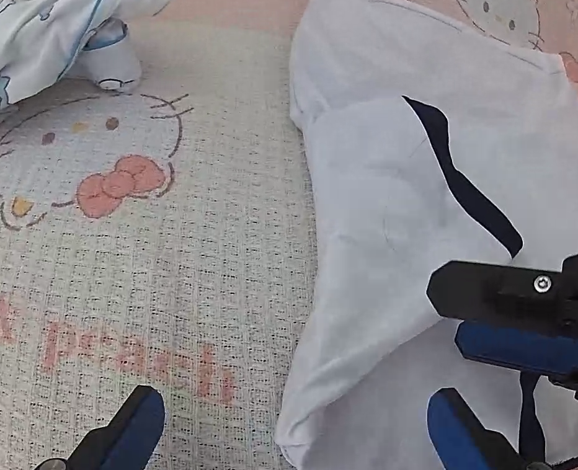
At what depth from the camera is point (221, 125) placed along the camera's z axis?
0.232m

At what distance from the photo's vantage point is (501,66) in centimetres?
39.5

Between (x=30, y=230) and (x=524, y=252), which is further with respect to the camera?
(x=524, y=252)

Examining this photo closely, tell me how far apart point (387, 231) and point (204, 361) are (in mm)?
103

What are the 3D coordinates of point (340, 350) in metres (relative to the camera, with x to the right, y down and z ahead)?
(0.020, 0.045, 0.145)

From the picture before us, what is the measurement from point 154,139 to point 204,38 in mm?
138

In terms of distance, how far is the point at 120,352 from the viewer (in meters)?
0.145

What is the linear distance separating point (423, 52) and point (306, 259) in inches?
11.48

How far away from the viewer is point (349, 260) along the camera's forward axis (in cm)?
16.8

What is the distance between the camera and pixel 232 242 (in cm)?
18.6

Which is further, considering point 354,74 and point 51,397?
point 354,74

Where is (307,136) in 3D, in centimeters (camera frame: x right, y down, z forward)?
(1.0, -5.7, 21.9)

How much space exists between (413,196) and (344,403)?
0.110 metres

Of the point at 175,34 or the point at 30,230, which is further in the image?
the point at 175,34

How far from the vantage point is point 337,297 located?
15.6 centimetres

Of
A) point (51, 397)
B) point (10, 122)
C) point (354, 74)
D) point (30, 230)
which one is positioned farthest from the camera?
point (354, 74)

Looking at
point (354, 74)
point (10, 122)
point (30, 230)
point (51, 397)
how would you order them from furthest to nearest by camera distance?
1. point (354, 74)
2. point (10, 122)
3. point (30, 230)
4. point (51, 397)

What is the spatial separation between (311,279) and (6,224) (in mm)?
166

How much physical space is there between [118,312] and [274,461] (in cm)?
9.2

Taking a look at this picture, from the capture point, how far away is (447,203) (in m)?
0.196

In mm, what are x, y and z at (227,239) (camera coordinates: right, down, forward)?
(-30, 2, 186)

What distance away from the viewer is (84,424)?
0.420 feet

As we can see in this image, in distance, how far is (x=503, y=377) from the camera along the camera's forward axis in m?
0.168
